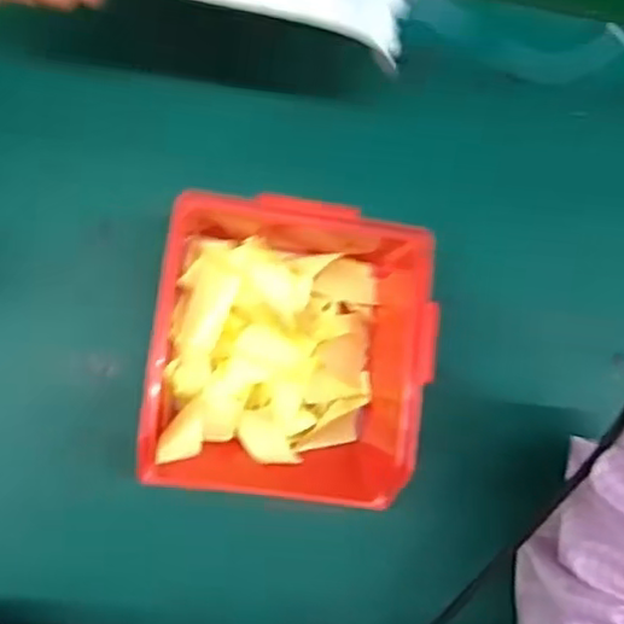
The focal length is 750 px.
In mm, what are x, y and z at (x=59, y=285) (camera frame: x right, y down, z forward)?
(-132, -13, 381)

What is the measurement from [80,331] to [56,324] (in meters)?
0.013

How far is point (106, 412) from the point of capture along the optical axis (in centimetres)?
38.3

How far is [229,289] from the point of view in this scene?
0.372 m

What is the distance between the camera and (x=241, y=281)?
14.67 inches

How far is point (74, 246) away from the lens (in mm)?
382

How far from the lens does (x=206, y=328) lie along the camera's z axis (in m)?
0.371

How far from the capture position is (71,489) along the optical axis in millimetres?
375

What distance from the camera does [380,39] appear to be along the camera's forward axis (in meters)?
0.354

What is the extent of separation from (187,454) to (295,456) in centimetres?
5.7

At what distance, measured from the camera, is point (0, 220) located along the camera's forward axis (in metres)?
0.374

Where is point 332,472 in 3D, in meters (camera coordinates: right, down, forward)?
(0.009, 0.081, 0.375)

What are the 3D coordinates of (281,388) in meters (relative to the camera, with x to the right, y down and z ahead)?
(-0.017, 0.039, 0.376)

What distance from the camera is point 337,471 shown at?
376 mm
